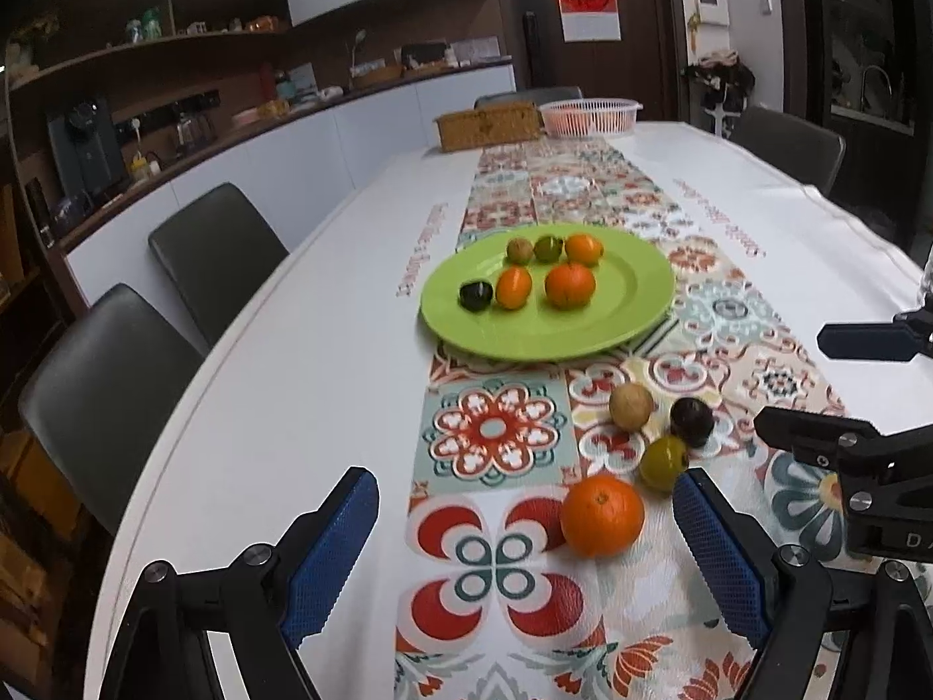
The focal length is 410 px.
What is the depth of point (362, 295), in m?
0.414
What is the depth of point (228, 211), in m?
0.826
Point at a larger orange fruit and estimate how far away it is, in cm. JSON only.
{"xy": [602, 513], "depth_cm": 16.8}
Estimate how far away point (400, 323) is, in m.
0.360
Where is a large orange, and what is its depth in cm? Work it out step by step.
Location: (568, 282)
Endpoints: (545, 289), (595, 281)
Size in the image = √((595 - 545)² + (289 - 281)²) = 51 px
Real size ≈ 4.0 cm
Distance from the camera = focal length × real size / size in the image = 410 × 4.0 / 51 = 32.2 cm
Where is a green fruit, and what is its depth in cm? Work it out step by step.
Location: (664, 459)
Endpoints: (648, 486), (679, 438)
Size in the image = √((679 - 648)² + (486 - 438)²) = 57 px
Real size ≈ 2.9 cm
Distance from the camera = focal length × real size / size in the image = 410 × 2.9 / 57 = 20.9 cm
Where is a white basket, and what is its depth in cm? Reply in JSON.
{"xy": [572, 118], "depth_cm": 83.8}
